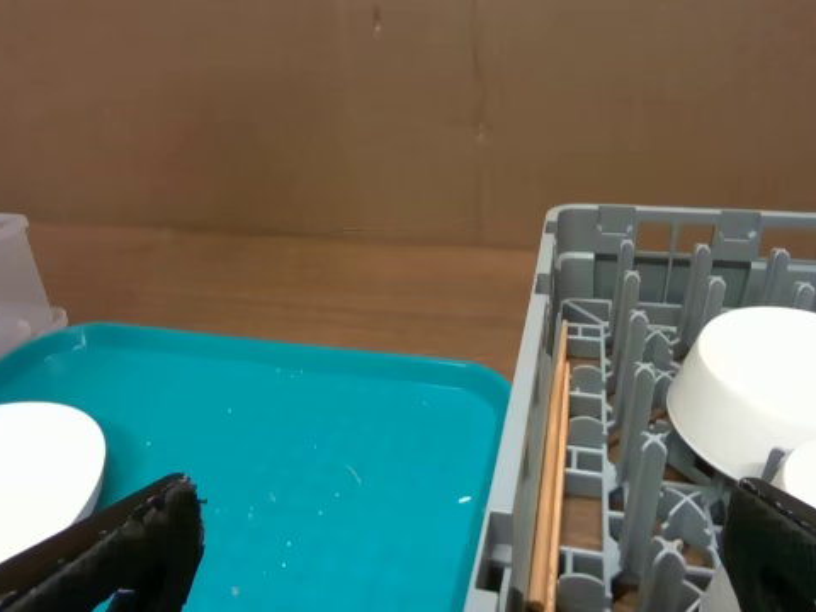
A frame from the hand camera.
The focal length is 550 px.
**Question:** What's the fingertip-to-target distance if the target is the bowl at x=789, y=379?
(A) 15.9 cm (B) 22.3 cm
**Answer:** B

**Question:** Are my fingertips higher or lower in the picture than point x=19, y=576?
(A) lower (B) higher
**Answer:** B

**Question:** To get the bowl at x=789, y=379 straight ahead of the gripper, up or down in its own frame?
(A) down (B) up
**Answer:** A

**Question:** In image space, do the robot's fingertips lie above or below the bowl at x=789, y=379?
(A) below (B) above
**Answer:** A

